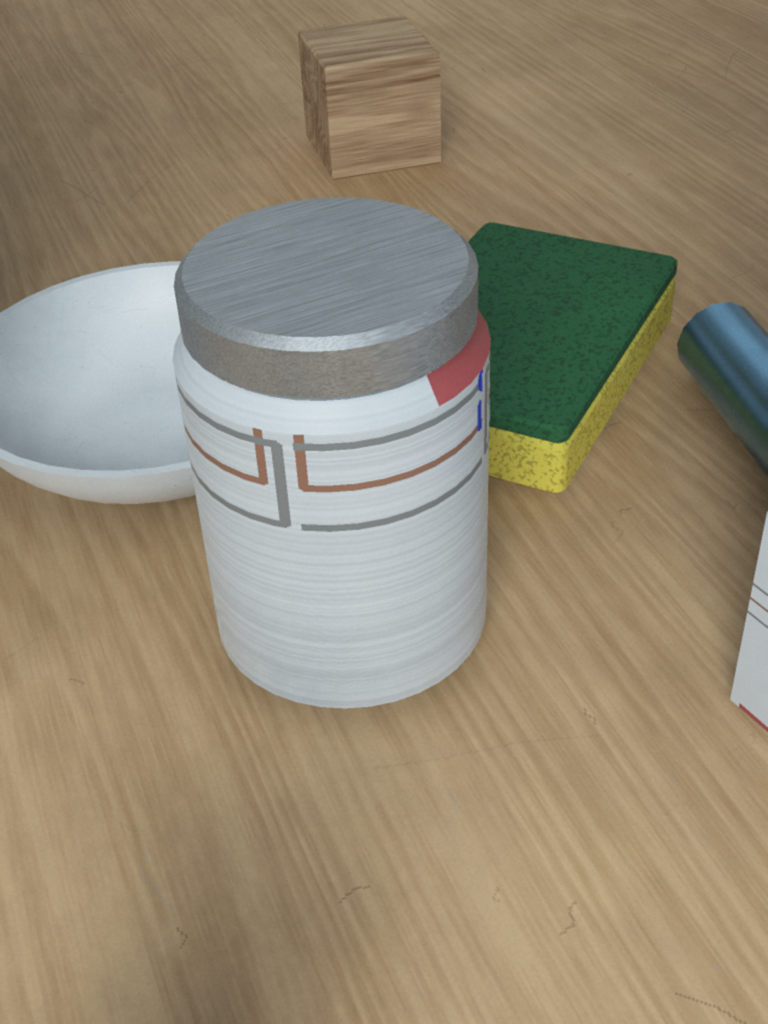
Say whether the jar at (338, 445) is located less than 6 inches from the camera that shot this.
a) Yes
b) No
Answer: b) No
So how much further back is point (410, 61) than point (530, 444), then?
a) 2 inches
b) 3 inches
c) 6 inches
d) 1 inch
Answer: c) 6 inches
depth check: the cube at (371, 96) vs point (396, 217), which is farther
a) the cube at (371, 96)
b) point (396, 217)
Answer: a) the cube at (371, 96)
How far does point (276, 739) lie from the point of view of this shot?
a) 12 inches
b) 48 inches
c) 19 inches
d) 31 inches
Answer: a) 12 inches
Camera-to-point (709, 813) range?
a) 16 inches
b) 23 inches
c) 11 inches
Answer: c) 11 inches
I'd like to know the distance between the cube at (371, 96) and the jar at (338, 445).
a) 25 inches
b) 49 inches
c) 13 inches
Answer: c) 13 inches
